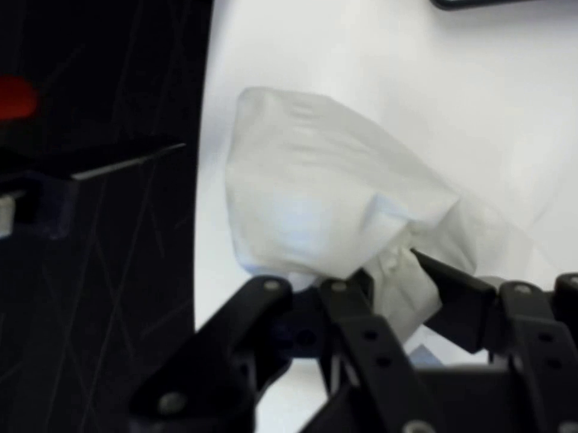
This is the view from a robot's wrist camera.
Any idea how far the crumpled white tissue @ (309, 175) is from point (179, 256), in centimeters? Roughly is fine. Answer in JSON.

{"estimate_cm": 95}

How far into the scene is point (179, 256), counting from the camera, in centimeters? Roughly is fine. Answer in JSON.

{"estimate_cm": 105}

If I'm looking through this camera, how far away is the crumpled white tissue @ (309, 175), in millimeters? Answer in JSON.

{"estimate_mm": 142}

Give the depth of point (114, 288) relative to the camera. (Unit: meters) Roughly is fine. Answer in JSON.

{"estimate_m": 1.11}

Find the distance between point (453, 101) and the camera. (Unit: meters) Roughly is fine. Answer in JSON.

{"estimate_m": 0.18}

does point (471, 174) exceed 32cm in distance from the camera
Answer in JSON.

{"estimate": false}

